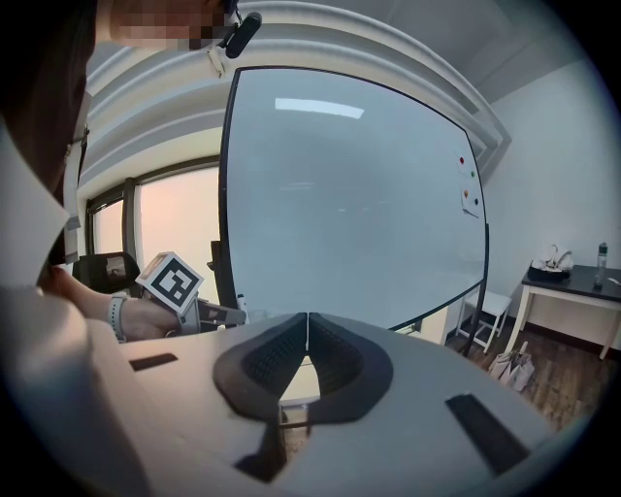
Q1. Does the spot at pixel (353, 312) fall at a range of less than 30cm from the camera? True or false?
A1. false

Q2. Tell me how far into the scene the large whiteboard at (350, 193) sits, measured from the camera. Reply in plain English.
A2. 35.3cm.

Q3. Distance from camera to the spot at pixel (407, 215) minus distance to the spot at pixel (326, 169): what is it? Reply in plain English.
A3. 5.3cm farther.

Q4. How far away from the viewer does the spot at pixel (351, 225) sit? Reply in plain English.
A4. The depth is 35.7cm.

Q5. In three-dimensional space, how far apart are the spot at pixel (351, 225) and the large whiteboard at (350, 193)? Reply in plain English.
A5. Somewhere around 8.2cm.

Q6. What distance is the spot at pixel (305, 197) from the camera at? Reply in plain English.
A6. The depth is 33.1cm.

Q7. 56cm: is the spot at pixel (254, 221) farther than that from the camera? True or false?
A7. false

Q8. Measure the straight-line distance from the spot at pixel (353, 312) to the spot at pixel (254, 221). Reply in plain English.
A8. Straight line: 33.9cm.

